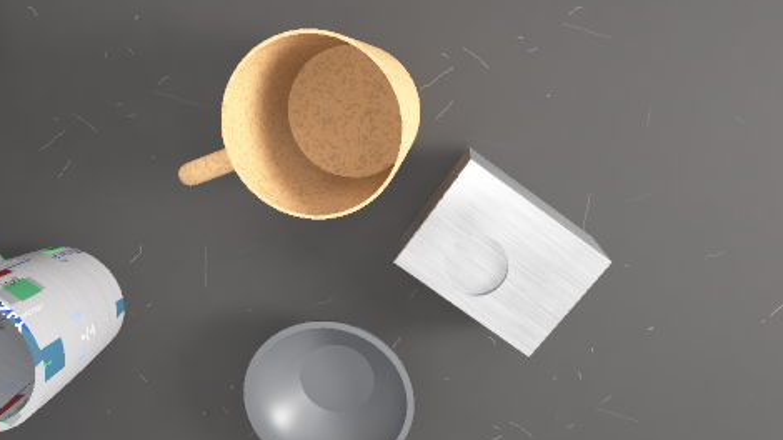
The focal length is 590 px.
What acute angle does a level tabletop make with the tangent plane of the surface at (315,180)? ~90 deg
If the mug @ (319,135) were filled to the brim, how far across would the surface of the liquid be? ~6.9 cm
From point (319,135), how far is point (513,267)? ~12.3 cm
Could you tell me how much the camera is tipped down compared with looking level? ~75 deg
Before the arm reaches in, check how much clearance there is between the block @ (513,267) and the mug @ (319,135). ~2.5 cm
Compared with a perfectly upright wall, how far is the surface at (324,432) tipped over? ~49 deg
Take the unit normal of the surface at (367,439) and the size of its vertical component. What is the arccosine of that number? ~47 deg
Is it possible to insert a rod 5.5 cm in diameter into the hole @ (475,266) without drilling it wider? nope
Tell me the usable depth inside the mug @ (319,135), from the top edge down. ~8.6 cm
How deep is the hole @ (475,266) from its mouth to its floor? ~0.4 cm
